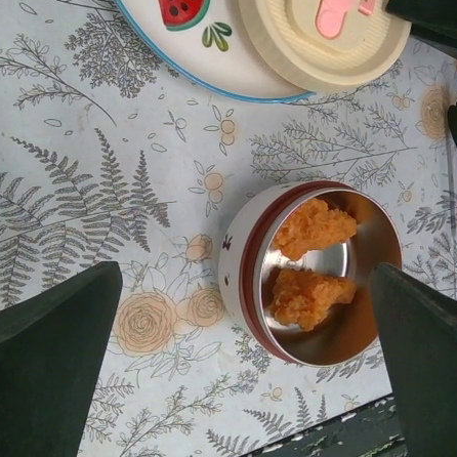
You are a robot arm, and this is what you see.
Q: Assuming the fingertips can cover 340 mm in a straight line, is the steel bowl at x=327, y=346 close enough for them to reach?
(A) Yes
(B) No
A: A
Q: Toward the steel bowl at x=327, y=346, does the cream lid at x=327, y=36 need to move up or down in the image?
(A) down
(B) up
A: A
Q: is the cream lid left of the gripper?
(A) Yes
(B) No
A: B
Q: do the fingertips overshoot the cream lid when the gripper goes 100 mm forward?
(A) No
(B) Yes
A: A
